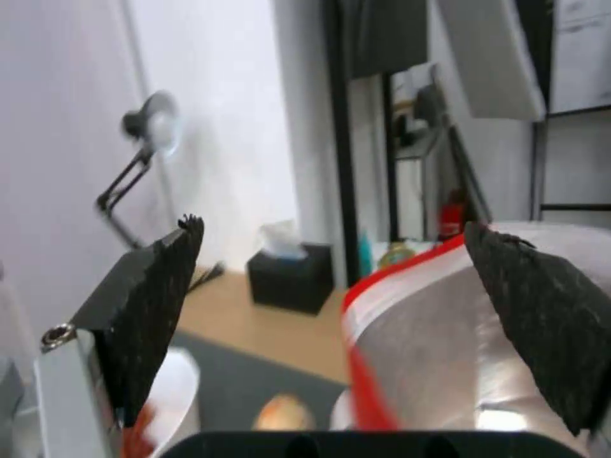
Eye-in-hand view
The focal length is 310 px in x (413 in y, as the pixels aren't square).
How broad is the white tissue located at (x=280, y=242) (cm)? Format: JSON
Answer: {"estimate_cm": 10.6}
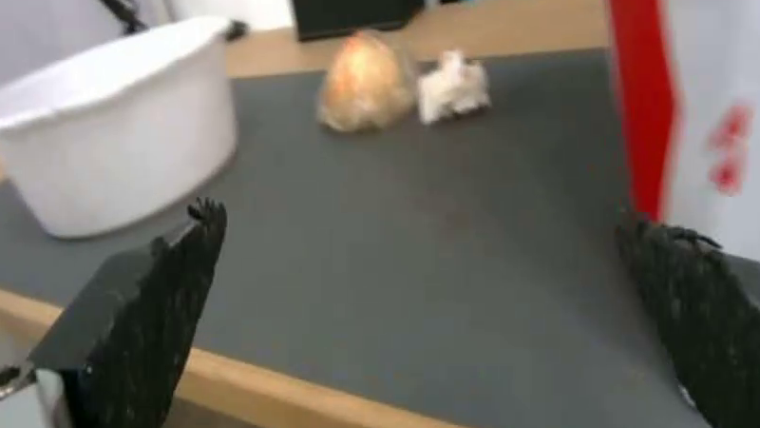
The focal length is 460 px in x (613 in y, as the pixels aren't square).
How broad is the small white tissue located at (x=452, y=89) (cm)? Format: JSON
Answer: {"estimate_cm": 6.0}
